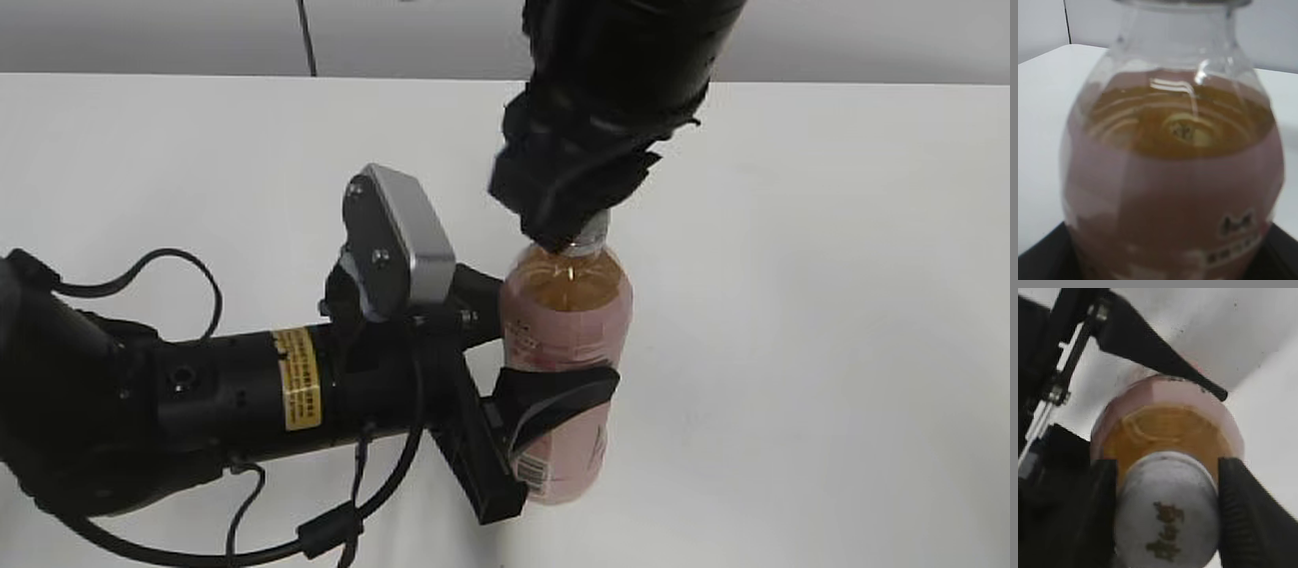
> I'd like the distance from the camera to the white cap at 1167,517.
106 mm
